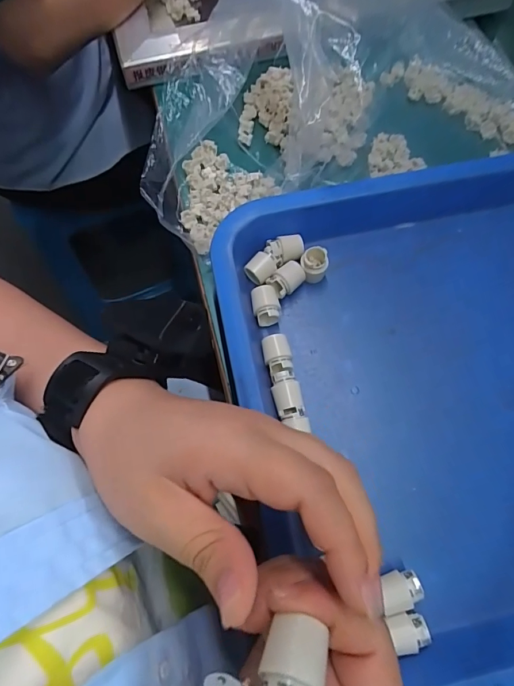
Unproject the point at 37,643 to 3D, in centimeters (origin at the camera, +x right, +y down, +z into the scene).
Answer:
(-7.4, 10.1, 13.9)

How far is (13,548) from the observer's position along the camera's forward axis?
144 mm

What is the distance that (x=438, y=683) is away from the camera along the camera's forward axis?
0.721 ft

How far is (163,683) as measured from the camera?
16.7 centimetres

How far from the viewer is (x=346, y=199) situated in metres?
0.325

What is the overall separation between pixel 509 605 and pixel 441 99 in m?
0.432

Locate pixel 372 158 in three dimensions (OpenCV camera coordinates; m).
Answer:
(0.106, -0.170, 0.379)

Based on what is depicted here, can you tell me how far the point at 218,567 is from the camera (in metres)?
0.140

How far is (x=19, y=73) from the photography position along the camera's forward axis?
0.453m

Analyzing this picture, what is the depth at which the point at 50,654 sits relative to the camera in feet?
0.458

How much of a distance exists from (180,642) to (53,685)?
6.3 centimetres

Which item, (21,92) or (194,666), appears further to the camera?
(21,92)

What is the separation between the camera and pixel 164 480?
15.5 centimetres

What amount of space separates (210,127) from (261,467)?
0.330m

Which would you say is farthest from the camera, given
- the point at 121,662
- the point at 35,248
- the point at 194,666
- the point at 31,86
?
the point at 35,248

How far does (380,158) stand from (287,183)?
0.101 meters

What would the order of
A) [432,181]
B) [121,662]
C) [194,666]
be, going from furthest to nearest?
[432,181]
[194,666]
[121,662]

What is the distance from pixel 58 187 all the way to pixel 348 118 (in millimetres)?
416

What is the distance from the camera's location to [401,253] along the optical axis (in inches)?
13.65

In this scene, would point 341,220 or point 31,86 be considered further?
point 31,86

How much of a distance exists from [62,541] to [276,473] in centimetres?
8.7

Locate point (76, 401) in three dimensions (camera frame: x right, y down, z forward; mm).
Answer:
(-86, 28, 194)

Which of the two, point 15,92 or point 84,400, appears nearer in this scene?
point 84,400
